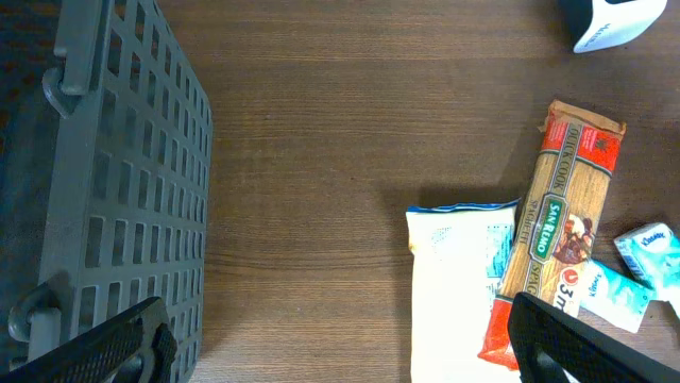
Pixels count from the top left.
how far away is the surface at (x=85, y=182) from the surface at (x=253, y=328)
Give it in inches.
11.2

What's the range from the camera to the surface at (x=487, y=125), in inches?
17.4

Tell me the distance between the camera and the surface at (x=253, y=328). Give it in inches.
15.8

